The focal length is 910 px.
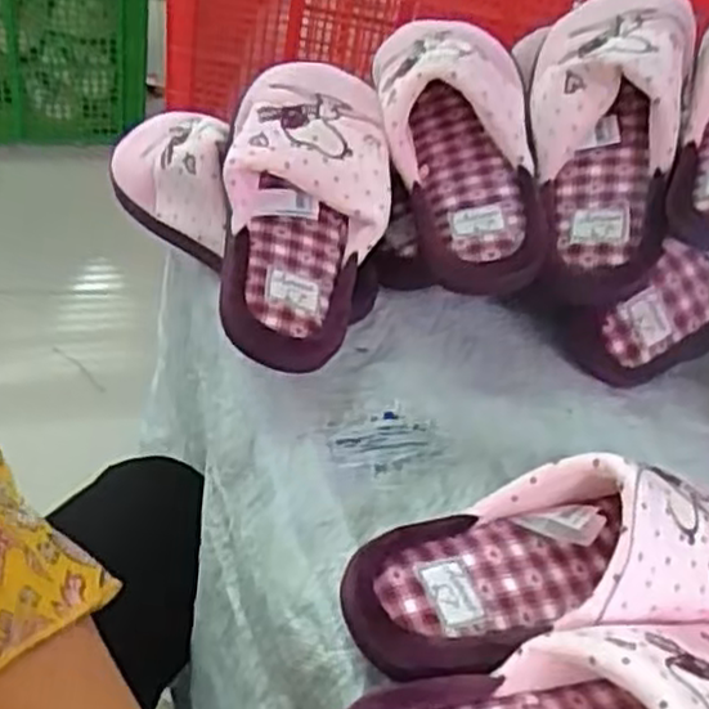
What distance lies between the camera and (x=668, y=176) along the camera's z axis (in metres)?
0.597

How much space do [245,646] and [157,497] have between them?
0.184 meters

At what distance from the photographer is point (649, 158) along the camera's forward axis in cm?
59.9

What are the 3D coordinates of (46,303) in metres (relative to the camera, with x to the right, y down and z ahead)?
(-0.459, -0.077, 1.318)

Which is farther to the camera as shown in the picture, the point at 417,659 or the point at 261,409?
the point at 261,409

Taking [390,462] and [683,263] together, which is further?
[683,263]

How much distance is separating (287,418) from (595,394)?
0.664 feet

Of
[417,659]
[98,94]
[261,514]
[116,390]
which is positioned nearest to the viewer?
[417,659]

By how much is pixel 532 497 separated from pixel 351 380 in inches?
5.75

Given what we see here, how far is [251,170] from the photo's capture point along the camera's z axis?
0.547 metres

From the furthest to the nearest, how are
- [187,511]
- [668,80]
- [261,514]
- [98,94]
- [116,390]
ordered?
1. [98,94]
2. [116,390]
3. [187,511]
4. [668,80]
5. [261,514]

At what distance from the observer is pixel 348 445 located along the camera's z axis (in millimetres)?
517

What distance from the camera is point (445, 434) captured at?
54.0 centimetres

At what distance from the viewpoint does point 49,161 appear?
1.567 meters

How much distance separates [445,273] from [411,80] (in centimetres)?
13.0

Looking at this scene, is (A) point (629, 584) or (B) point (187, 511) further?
(B) point (187, 511)

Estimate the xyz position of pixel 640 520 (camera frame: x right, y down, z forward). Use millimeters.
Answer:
(127, 75, 417)

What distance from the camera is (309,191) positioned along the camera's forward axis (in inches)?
21.79

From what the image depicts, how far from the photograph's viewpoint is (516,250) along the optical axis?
568 millimetres

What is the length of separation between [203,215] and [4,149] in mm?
1114

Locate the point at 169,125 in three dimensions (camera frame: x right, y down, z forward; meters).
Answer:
(-0.133, -0.164, 0.643)

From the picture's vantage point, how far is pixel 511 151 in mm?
602

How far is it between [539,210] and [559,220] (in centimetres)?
2.7
